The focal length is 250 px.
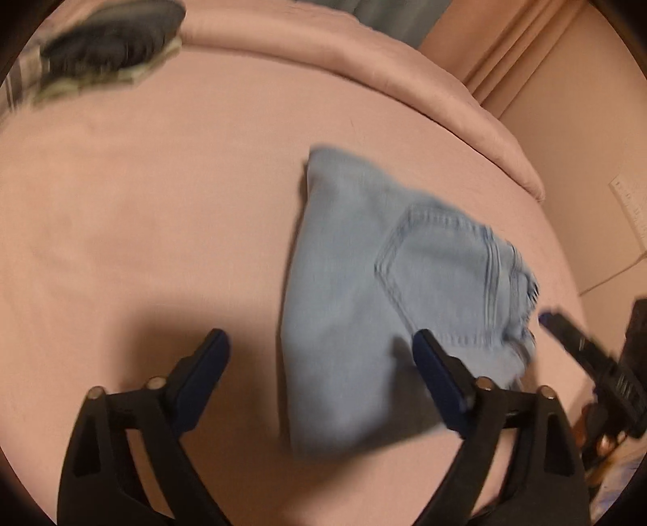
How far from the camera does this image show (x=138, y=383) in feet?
0.302

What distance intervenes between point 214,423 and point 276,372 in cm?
4.5

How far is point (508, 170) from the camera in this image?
0.472m

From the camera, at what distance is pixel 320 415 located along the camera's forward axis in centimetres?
11.0

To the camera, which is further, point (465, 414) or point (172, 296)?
point (172, 296)

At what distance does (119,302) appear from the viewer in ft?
0.341

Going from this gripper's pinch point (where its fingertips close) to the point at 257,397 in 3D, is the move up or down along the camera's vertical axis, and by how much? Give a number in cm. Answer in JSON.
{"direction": "down", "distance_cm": 3.4}

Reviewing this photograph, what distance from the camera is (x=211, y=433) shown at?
9.6 centimetres

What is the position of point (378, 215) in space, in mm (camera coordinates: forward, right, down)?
(164, 38, -34)

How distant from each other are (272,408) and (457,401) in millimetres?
90

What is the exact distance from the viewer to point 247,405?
4.32 inches

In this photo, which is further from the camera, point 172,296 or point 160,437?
point 172,296

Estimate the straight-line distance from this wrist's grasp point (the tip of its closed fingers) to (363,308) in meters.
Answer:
0.027

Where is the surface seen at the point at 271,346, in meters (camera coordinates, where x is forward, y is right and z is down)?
(0.129, -0.028, 0.044)

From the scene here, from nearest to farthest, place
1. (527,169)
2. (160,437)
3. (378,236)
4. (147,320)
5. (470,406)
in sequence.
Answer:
(160,437) → (470,406) → (147,320) → (378,236) → (527,169)

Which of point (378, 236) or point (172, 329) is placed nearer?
point (172, 329)

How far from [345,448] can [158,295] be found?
0.130m

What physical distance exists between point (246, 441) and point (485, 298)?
0.197 meters

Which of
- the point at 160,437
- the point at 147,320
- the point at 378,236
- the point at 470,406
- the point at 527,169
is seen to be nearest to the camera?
the point at 160,437

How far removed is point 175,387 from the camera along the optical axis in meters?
0.066

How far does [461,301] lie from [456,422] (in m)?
0.118

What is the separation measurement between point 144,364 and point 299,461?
0.096m

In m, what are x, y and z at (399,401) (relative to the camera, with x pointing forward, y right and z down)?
(0.123, 0.043, 0.077)

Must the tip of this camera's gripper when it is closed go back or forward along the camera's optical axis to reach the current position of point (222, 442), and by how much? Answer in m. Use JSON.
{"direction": "back", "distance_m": 0.035}

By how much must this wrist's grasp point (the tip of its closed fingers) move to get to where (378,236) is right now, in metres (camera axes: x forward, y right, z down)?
(0.029, 0.036, -0.054)

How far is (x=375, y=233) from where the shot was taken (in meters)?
0.160

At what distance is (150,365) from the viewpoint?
9.9 centimetres
